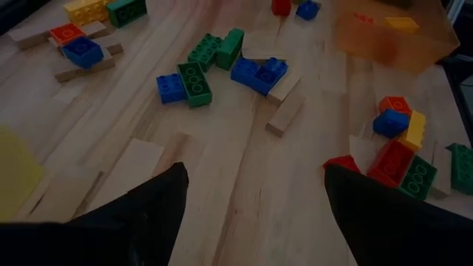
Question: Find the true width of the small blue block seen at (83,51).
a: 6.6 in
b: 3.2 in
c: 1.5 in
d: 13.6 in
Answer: c

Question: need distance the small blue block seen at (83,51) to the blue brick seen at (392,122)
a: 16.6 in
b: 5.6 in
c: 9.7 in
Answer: a

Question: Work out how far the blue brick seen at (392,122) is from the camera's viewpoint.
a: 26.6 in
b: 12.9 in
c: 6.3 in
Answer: b

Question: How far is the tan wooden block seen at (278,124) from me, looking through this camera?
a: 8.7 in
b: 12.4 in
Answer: b

